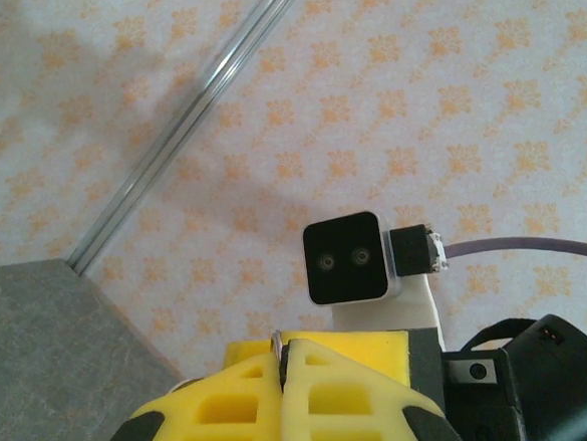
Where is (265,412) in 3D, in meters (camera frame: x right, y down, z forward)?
(-0.005, 0.031, 0.064)

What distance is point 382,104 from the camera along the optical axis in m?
0.649

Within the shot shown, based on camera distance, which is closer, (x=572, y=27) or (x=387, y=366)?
(x=387, y=366)

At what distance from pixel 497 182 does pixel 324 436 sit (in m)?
0.642

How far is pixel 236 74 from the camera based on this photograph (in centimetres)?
69.7

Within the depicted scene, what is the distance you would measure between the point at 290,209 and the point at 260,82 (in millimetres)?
230

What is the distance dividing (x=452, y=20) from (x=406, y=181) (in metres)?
0.262

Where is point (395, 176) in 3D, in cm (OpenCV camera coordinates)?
(16.6, -7.2, 64.6)

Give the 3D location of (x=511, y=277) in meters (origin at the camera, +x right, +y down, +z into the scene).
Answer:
(0.332, 0.087, 0.612)

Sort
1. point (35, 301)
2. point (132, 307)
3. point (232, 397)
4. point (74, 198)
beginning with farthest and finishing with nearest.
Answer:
point (132, 307), point (74, 198), point (35, 301), point (232, 397)

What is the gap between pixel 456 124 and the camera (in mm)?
626

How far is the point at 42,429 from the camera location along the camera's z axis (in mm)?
443

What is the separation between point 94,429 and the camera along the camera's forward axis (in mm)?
489

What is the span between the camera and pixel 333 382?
0.241 ft

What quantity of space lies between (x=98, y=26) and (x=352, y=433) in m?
0.531

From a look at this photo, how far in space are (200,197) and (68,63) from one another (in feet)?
1.026

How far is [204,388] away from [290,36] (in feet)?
2.300

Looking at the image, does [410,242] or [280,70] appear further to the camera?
[280,70]

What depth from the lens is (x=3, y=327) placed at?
51.2cm

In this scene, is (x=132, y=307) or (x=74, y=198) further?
(x=132, y=307)

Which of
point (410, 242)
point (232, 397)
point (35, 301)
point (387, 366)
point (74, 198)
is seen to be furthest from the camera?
point (74, 198)

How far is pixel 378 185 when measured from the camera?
65.2 centimetres

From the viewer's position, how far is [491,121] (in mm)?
615
